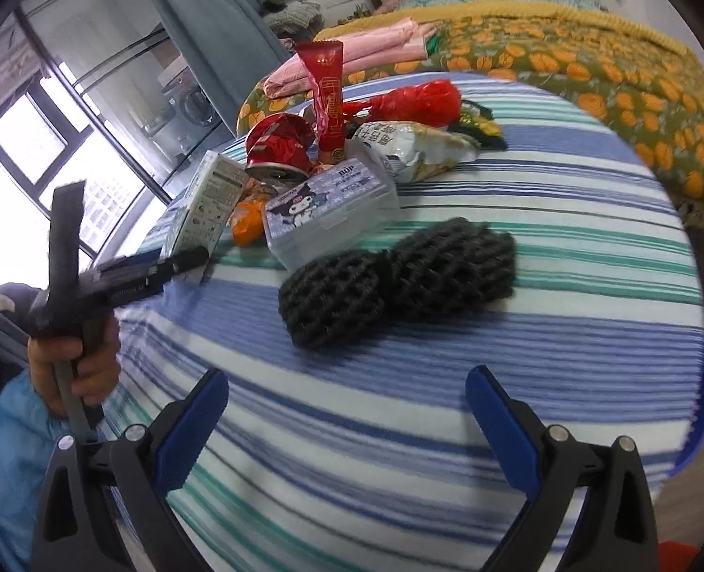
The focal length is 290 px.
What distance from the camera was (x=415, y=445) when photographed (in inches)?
4.40

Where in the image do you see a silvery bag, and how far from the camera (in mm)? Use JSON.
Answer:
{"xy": [416, 147], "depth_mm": 170}

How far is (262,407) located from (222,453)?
4.2 cm

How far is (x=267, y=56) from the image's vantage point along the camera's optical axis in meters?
1.359

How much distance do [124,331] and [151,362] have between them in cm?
10.6

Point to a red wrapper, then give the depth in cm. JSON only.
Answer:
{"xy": [327, 95], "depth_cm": 20.4}

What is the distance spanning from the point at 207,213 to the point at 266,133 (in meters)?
0.085

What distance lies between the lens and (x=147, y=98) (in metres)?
1.728

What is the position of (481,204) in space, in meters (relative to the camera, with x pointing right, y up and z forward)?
(0.087, 0.055, 0.175)

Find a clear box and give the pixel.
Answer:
[331,208]

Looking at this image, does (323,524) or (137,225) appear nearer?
(323,524)

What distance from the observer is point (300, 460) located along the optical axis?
124 millimetres

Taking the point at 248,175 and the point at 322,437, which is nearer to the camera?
the point at 322,437

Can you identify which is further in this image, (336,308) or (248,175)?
(248,175)

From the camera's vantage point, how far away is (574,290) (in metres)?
0.120

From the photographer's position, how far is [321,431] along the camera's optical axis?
13.1cm

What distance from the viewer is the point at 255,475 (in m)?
0.125

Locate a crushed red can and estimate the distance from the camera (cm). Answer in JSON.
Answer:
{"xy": [275, 147], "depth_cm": 18.9}

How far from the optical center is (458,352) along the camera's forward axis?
13.0 cm

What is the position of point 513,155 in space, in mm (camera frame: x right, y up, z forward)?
(132, 107, 191)

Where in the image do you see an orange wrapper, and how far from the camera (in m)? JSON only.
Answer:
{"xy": [246, 217], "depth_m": 0.208}
